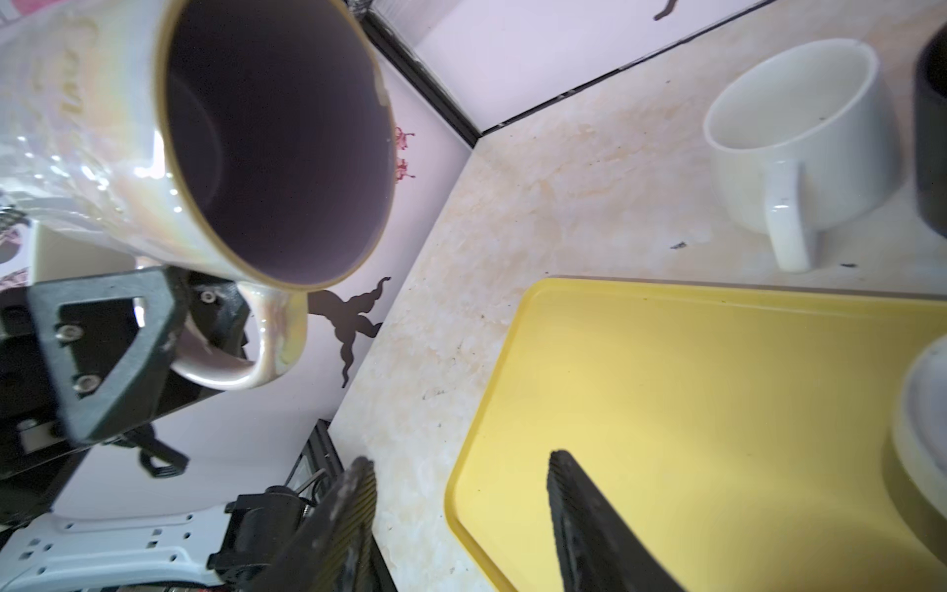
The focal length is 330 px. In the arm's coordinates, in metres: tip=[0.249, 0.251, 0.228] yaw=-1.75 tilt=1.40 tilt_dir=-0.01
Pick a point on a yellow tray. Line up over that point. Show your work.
Yellow tray: at (715, 399)
Going straight down, the gripper lands at: (715, 581)
Gap right in the image: about 0.051 m
Gap up in the image: about 0.084 m
Image right, in the arm's axes = (cos(yaw), sin(yaw)) = (cos(-1.75), sin(-1.75)) = (-0.178, -0.984)
Image up, in the arm's axes = (-sin(yaw), cos(yaw)) = (0.984, -0.178)
Move = gap right * image right + gap up * image up = 0.051 * (-0.178, -0.984) + 0.084 * (0.984, -0.178) = (0.074, -0.065) m
New position = tip + move = (0.249, 0.251) + (0.074, -0.065) = (0.323, 0.186) m
Length of the move = sqrt(0.074^2 + (-0.065)^2) = 0.098 m
Lined up before moving (within 0.02 m)? 0.098 >= 0.02, so no
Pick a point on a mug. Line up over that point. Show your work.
Mug: at (810, 83)
Going straight down, the gripper lands at: (715, 581)
Gap right in the image: about 0.205 m
Gap up in the image: about 0.206 m
Image right, in the arm's axes = (cos(yaw), sin(yaw)) = (cos(-1.75), sin(-1.75)) = (-0.178, -0.984)
Image up, in the arm's axes = (-sin(yaw), cos(yaw)) = (0.984, -0.178)
Move = gap right * image right + gap up * image up = 0.205 * (-0.178, -0.984) + 0.206 * (0.984, -0.178) = (0.166, -0.238) m
New position = tip + move = (0.249, 0.251) + (0.166, -0.238) = (0.415, 0.013) m
Length of the move = sqrt(0.166^2 + (-0.238)^2) = 0.290 m
Lined up before moving (within 0.02 m)? 0.290 >= 0.02, so no
